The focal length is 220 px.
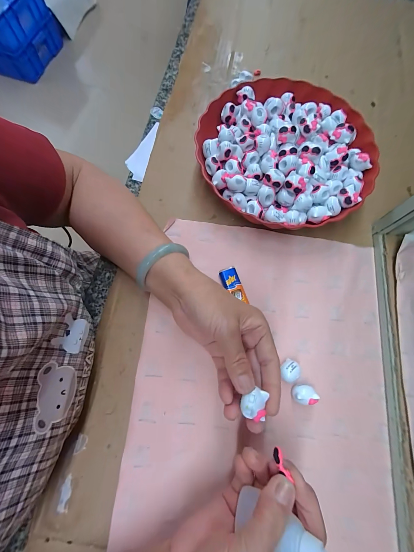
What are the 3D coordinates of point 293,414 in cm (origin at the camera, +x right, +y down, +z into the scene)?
(9.9, 15.8, 25.7)

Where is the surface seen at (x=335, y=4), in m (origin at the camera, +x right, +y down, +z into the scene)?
(0.272, -0.575, 0.471)

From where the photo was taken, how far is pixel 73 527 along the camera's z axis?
0.223m

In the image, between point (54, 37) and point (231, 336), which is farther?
point (54, 37)

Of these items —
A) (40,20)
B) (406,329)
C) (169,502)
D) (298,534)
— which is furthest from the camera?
(40,20)

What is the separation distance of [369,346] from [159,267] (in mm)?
276

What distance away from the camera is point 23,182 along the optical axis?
8.22 inches

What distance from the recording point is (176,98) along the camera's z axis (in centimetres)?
39.6

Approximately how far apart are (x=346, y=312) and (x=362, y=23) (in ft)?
1.807

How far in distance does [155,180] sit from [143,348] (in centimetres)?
24.5

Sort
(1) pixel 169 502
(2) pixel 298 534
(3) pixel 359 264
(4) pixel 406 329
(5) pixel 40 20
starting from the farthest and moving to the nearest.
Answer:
(5) pixel 40 20
(3) pixel 359 264
(4) pixel 406 329
(1) pixel 169 502
(2) pixel 298 534

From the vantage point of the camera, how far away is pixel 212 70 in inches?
15.97

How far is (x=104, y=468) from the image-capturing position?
0.774ft

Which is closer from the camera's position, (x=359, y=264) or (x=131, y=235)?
(x=131, y=235)

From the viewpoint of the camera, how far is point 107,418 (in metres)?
0.250

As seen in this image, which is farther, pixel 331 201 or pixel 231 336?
pixel 331 201

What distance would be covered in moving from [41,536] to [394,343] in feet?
1.399

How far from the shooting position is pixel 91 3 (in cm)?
163.6

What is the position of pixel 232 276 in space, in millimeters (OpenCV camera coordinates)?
(33, 1, 286)

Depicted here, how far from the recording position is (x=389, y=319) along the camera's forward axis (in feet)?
0.910

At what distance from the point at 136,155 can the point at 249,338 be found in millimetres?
322

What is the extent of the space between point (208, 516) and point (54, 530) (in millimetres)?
164

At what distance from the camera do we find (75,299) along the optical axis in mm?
216
